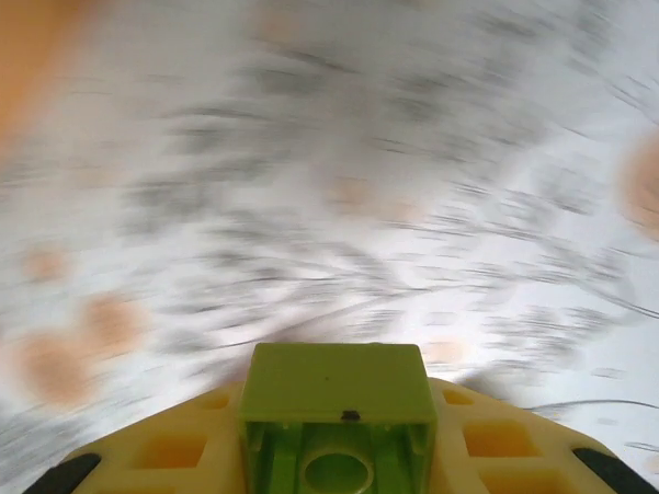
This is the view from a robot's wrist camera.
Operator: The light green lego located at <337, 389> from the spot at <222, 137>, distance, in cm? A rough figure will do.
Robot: About 11 cm.
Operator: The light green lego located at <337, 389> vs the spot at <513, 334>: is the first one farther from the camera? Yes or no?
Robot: No.
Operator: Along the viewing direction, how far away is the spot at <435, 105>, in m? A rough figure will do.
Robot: About 0.14 m.
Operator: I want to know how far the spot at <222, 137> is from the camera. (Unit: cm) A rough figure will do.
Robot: About 15 cm.
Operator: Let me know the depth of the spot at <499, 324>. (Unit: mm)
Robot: About 153 mm.
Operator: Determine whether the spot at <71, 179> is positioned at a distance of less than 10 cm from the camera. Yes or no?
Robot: No.
